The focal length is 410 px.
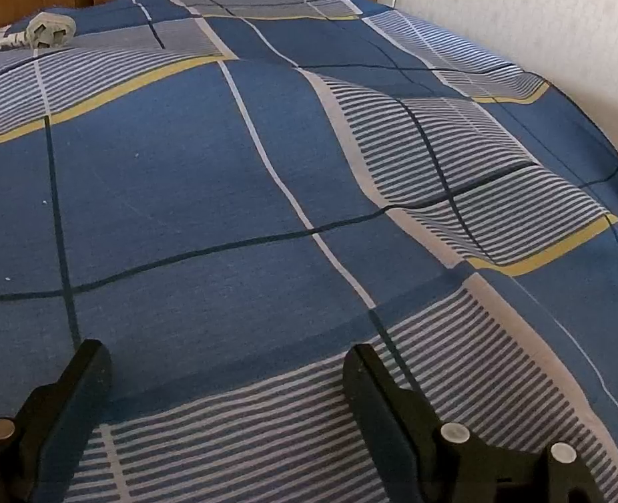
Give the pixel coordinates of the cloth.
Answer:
[168, 184]

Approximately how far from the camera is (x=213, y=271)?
0.141 meters

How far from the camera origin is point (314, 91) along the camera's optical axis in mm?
192

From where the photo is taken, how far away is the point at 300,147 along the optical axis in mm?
190

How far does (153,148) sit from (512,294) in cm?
16.7

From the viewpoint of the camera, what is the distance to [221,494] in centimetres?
9.3

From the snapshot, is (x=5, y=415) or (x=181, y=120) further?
(x=181, y=120)

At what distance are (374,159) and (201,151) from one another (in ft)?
0.268

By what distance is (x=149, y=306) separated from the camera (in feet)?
0.411

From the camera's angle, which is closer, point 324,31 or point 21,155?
point 21,155

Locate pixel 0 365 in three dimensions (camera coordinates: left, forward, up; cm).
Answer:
(9.2, 9.6, -3.7)

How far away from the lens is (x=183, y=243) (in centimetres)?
14.6

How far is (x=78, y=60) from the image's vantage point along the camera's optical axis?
18.0 centimetres

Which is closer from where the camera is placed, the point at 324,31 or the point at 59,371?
the point at 59,371

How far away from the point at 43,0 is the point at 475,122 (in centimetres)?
40.6

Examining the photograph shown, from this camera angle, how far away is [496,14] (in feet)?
1.235

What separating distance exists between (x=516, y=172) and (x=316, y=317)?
13.5cm

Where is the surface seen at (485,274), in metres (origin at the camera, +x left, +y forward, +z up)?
(-0.069, 0.149, -0.009)
